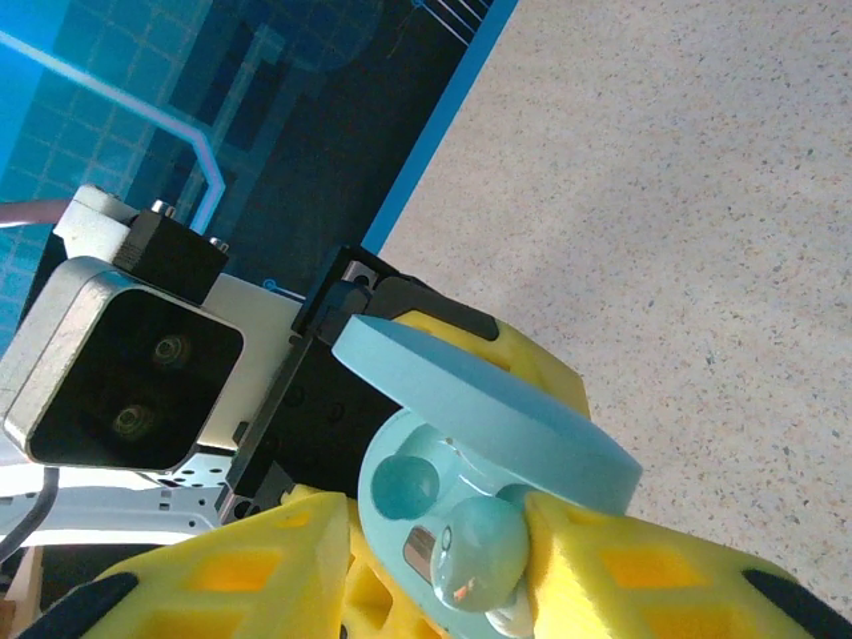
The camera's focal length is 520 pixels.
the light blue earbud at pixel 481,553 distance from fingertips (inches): 0.6
